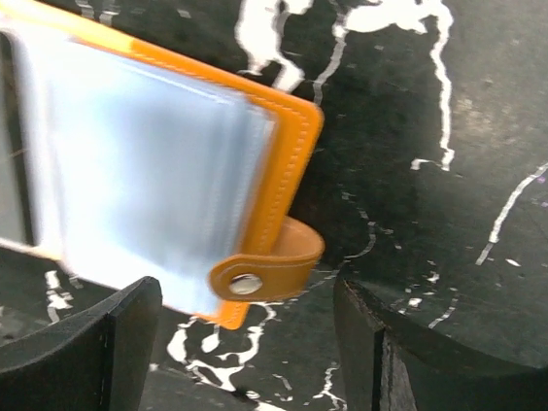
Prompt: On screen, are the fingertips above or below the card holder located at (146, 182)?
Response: below

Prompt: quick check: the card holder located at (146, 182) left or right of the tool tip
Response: left

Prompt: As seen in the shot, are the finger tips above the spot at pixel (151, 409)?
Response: yes

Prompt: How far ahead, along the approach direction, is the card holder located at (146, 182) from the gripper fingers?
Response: ~2.1cm

